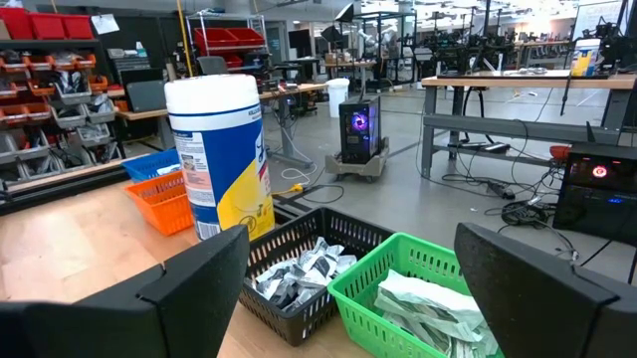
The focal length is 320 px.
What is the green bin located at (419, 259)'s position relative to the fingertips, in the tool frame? right: 9 centimetres; down: 13 centimetres; forward: 17 centimetres
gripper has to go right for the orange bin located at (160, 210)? no
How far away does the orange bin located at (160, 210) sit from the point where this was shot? 43 centimetres
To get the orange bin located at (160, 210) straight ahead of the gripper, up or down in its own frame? down
